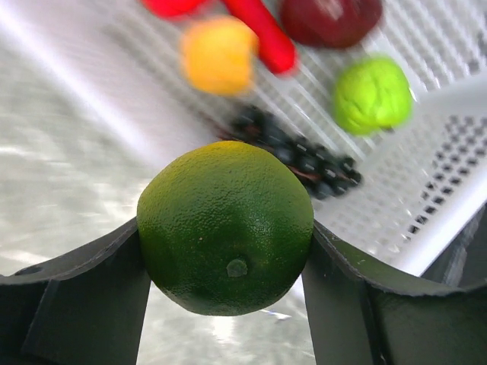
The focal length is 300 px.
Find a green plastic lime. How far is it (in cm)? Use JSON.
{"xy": [373, 96], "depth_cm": 23.5}
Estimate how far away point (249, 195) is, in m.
0.103
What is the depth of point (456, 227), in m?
0.217
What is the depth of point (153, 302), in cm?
29.2
